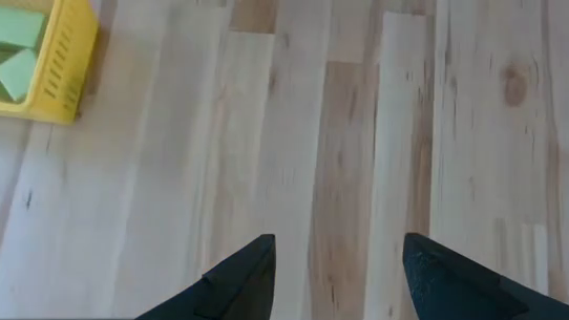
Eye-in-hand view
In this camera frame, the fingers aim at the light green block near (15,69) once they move up.
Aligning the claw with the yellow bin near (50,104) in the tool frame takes 19.3 centimeters left and 3.3 centimeters up.
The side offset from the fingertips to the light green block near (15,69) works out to 22.4 centimeters left.
